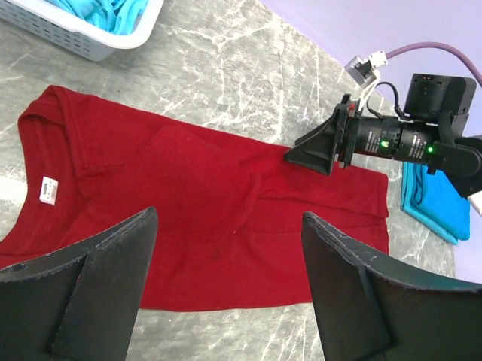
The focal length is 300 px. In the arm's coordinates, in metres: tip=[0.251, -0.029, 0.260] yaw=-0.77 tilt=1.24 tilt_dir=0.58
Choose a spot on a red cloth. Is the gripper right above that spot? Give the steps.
Red cloth: at (230, 202)
Going straight down, the gripper lands at: (122, 246)
Error right in the picture: about 0.138 m
Error up in the picture: about 0.069 m
Picture right, in the arm's axes = (cos(yaw), sin(yaw)) = (cos(-0.77), sin(-0.77)) = (0.718, -0.696)
Picture up, in the arm's axes = (-sin(yaw), cos(yaw)) = (0.696, 0.718)
Move = error right * picture right + error up * picture up = 0.138 * (0.718, -0.696) + 0.069 * (0.696, 0.718) = (0.147, -0.047) m
New position = tip + move = (0.251, -0.029) + (0.147, -0.047) = (0.398, -0.076) m
Length of the move = sqrt(0.147^2 + (-0.047)^2) = 0.154 m
Lined up (within 0.02 m)? 0.154 >= 0.02, so no
